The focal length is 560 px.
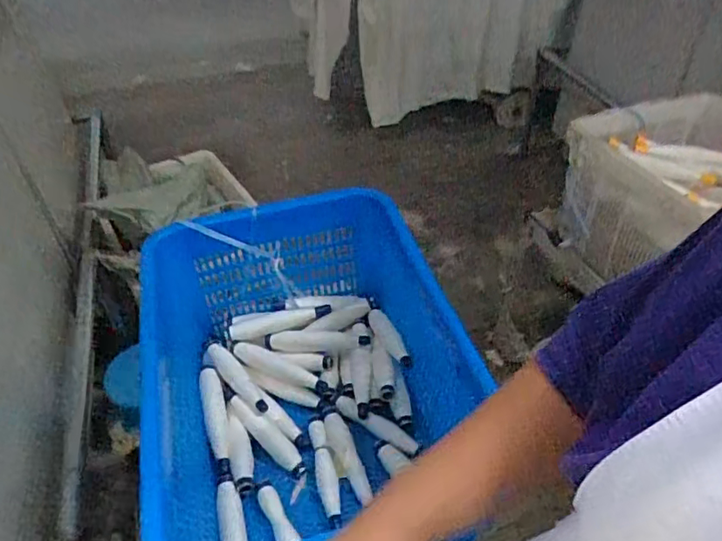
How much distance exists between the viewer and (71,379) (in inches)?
54.12

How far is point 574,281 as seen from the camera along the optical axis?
1.395 meters

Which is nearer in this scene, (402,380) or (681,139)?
(402,380)

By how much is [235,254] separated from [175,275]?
0.376 feet

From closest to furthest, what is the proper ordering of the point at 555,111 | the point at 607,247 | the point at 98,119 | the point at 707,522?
the point at 707,522 < the point at 607,247 < the point at 98,119 < the point at 555,111

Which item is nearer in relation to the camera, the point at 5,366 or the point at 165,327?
the point at 165,327

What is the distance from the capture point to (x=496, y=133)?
277.0cm

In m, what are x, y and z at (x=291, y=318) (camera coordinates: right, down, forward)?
(-0.133, 0.092, 1.067)

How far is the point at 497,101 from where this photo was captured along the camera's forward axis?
2.790 metres

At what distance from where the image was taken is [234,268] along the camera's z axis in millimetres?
1026

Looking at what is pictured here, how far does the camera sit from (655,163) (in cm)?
117.5

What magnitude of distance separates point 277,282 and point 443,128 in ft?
5.482

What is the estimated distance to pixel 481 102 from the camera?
8.674 ft

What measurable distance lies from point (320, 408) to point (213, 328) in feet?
0.911

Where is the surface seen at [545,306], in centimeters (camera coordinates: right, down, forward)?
(54.5, 10.7, 164.8)

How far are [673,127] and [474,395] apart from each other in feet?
2.683

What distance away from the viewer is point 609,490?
9.53 inches

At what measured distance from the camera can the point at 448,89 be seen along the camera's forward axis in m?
2.494

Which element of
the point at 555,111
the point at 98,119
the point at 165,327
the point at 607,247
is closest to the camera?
the point at 165,327

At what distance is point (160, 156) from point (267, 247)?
137.0 centimetres

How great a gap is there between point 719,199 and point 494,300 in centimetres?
84.9

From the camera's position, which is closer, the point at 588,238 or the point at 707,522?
the point at 707,522

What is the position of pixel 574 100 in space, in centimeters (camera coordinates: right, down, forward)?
(94.7, -75.5, 247.5)
